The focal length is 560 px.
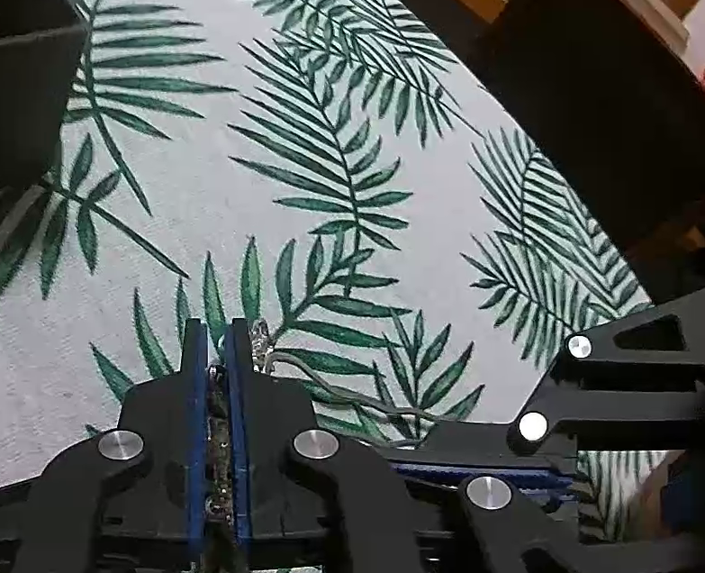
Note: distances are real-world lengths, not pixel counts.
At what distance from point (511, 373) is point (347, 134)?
12.0 centimetres

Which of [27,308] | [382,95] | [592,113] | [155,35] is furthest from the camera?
[592,113]

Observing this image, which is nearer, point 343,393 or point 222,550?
point 222,550

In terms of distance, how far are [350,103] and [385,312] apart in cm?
10.4

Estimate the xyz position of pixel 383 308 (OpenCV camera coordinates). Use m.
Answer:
(0.011, 0.008, 0.192)

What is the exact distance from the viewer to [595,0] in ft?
2.090

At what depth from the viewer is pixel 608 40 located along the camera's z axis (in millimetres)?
664

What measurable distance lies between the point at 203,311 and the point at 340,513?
91mm

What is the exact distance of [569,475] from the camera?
12.4cm

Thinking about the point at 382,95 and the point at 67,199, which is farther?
the point at 382,95

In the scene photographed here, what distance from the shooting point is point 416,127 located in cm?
26.2

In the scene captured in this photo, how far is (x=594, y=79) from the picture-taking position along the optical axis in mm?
712

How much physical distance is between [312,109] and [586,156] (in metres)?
0.695

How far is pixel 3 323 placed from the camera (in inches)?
4.56

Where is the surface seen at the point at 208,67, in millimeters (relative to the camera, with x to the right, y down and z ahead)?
(-55, -86, 200)

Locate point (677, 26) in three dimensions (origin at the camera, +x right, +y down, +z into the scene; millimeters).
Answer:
(918, -617, 1181)

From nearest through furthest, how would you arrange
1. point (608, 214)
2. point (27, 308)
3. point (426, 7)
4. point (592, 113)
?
point (27, 308), point (592, 113), point (608, 214), point (426, 7)

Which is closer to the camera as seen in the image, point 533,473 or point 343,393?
point 533,473

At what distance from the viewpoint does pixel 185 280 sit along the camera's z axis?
0.500 feet

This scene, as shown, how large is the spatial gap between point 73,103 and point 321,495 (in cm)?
14.7

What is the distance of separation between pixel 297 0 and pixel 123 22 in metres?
0.112

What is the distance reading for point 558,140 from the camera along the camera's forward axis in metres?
0.804

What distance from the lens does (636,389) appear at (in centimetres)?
14.5
